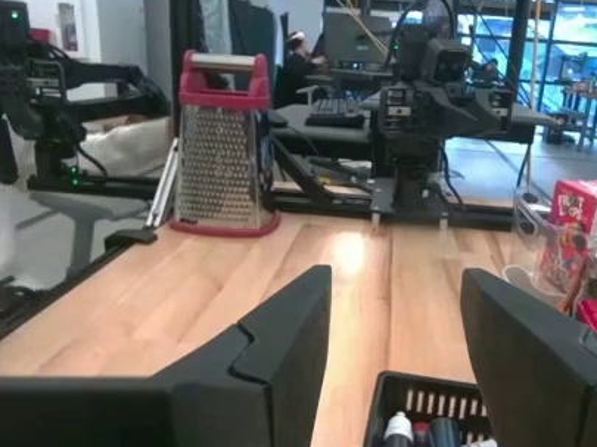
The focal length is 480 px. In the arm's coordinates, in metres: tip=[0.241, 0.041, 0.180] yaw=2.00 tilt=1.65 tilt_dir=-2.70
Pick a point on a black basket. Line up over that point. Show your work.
Black basket: pixel (432, 421)
Going straight down, the gripper lands: below the picture
Error right in the picture ≈ 0.045 m
Error up in the picture ≈ 0.146 m
Picture right, in the arm's axes = (cos(yaw), sin(yaw)) = (cos(2.00), sin(2.00)) = (-0.416, 0.909)
Picture up, in the arm's axes = (-sin(yaw), cos(yaw)) = (-0.909, -0.416)
Move = error right × picture right + error up × picture up = 0.045 × (-0.416, 0.909) + 0.146 × (-0.909, -0.416) = (-0.151, -0.020) m
New position = tip + move = (0.241, 0.041) + (-0.151, -0.020) = (0.090, 0.021) m
Length of the move = √((-0.151)² + (-0.020)²) = 0.152 m
Lined up to begin with (within 0.02 m)? 0.152 ≥ 0.02, so no
